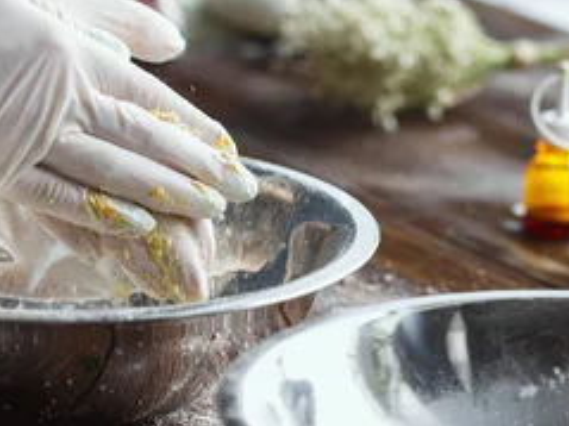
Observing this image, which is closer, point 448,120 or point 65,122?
point 65,122

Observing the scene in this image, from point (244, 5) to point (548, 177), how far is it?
565 millimetres

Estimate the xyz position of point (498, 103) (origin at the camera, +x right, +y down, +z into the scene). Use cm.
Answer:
(21, -11, 194)

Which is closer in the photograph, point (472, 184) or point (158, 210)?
point (158, 210)

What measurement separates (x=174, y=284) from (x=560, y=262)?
45 centimetres

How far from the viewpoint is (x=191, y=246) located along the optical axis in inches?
46.5

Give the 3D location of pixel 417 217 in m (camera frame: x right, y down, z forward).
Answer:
(0.11, 0.00, 1.63)

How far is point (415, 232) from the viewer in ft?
5.22

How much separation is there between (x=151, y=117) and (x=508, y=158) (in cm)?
68

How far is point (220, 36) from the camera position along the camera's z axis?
6.97 feet

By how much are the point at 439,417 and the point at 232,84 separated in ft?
3.02

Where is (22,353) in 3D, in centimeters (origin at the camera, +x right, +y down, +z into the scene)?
(-15, 8, 111)

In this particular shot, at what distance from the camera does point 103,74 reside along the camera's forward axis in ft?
3.87

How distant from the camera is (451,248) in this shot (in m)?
1.56

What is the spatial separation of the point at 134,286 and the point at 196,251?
0.06m

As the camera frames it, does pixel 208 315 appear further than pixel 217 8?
No

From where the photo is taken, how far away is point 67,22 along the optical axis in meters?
1.22

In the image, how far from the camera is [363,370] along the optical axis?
109cm

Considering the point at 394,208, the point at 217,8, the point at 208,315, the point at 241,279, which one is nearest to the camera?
the point at 208,315

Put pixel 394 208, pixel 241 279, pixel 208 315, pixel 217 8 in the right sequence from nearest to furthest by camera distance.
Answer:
pixel 208 315 < pixel 241 279 < pixel 394 208 < pixel 217 8

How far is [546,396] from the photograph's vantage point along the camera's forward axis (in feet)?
3.65

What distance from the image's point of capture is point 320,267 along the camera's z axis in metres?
1.24

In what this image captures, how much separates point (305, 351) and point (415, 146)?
0.78 metres
